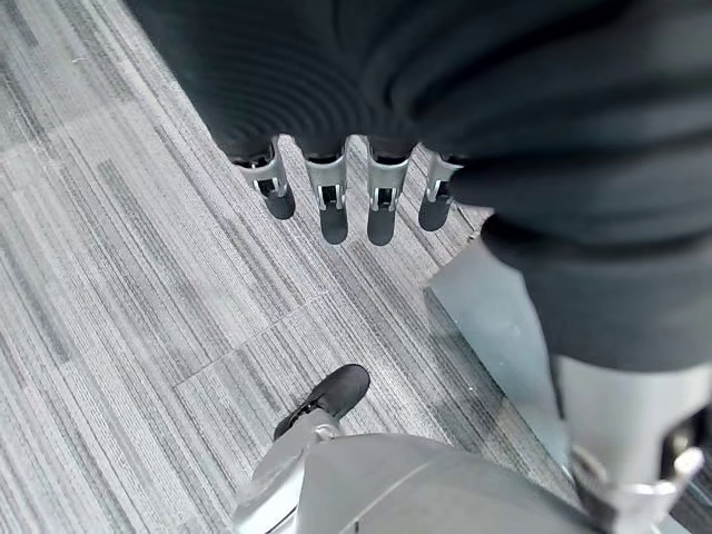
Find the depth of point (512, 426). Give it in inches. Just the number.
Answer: 24.9
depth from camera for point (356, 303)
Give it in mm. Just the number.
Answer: 640
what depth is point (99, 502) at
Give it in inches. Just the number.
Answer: 20.1
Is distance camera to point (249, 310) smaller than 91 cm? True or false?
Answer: true
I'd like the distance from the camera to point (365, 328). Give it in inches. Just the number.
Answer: 24.9
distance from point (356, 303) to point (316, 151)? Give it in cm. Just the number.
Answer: 52.6
